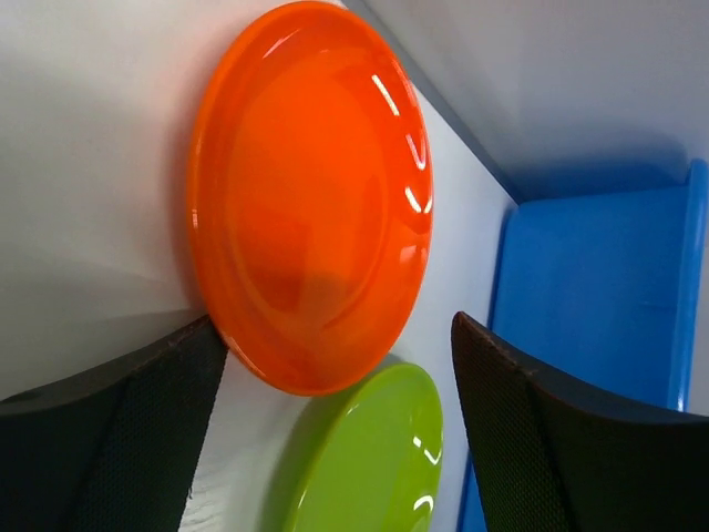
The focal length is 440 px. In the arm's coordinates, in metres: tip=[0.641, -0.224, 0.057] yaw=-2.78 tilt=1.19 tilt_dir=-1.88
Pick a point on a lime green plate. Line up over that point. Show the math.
Lime green plate: pixel (370, 481)
Spot straight below the gripper: (276, 310)
Gap right in the picture: about 0.072 m
Gap up in the picture: about -0.102 m
Picture right, in the arm's axes = (cos(yaw), sin(yaw)) = (cos(-2.78), sin(-2.78)) = (-0.935, -0.354)
Picture up, in the arm's axes = (-sin(yaw), cos(yaw)) = (0.354, -0.935)
Move = gap right * picture right + gap up * picture up = 0.072 * (-0.935, -0.354) + (-0.102) * (0.354, -0.935) = (-0.103, 0.070) m
Target = tip + move = (0.641, -0.224) + (-0.103, 0.070) = (0.538, -0.154) m
Distance to move = sqrt((-0.103)^2 + 0.070^2) = 0.125 m
Already lined up (within 0.02 m)? 0.125 >= 0.02, so no
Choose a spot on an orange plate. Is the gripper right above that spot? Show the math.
Orange plate: pixel (311, 194)
Spot straight below the gripper: (276, 310)
Gap right in the picture: about 0.019 m
Gap up in the picture: about 0.045 m
Picture right, in the arm's axes = (cos(yaw), sin(yaw)) = (cos(-2.78), sin(-2.78)) = (-0.935, -0.354)
Picture up, in the arm's axes = (-sin(yaw), cos(yaw)) = (0.354, -0.935)
Move = gap right * picture right + gap up * picture up = 0.019 * (-0.935, -0.354) + 0.045 * (0.354, -0.935) = (-0.002, -0.049) m
Target = tip + move = (0.641, -0.224) + (-0.002, -0.049) = (0.639, -0.273) m
Distance to move = sqrt((-0.002)^2 + (-0.049)^2) = 0.049 m
Lined up (within 0.02 m)? 0.049 >= 0.02, so no
